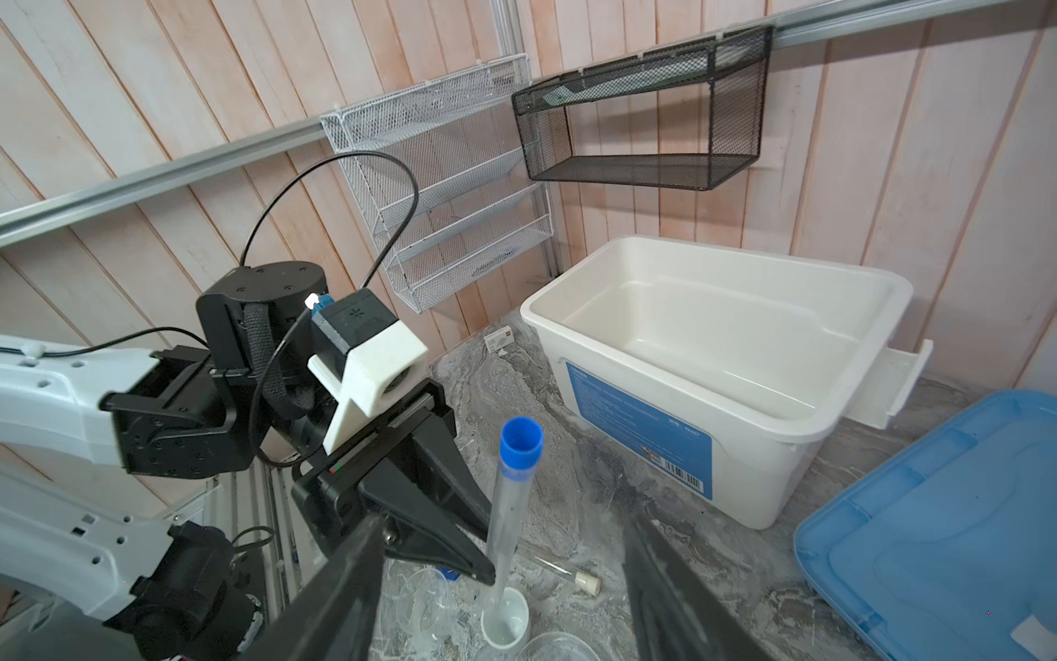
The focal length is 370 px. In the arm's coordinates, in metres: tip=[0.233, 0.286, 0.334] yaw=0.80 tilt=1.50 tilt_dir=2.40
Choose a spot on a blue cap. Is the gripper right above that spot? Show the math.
Blue cap: at (523, 432)
Going straight down, the gripper lands: below the picture
Offset right in the picture ≈ 0.007 m
Offset up in the picture ≈ 0.039 m
Picture right, in the arm's axes = (cos(yaw), sin(yaw)) = (cos(0.80), sin(0.80)) = (0.697, 0.717)
Picture up, in the arm's axes = (-sin(yaw), cos(yaw)) = (-0.717, 0.697)
Move = offset right × picture right + offset up × picture up = 0.007 × (0.697, 0.717) + 0.039 × (-0.717, 0.697) = (-0.023, 0.032) m
New position = tip + move = (0.233, 0.286) + (-0.023, 0.032) = (0.210, 0.318) m
Length of the move = √((-0.023)² + 0.032²) = 0.039 m
Lined up (within 0.02 m)? 0.039 ≥ 0.02, so no
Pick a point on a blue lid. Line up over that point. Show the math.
Blue lid: at (926, 552)
Going straight down, the gripper lands: below the picture
Offset right in the picture ≈ 0.293 m
Offset up in the picture ≈ 0.117 m
Picture right, in the arm's axes = (cos(yaw), sin(yaw)) = (cos(0.80), sin(0.80)) = (0.697, 0.717)
Picture up, in the arm's axes = (-sin(yaw), cos(yaw)) = (-0.717, 0.697)
Move = offset right × picture right + offset up × picture up = 0.293 × (0.697, 0.717) + 0.117 × (-0.717, 0.697) = (0.120, 0.292) m
New position = tip + move = (0.233, 0.286) + (0.120, 0.292) = (0.353, 0.578) m
Length of the move = √(0.120² + 0.292²) = 0.316 m
Lined up before the move (within 0.02 m)? 0.316 ≥ 0.02, so no
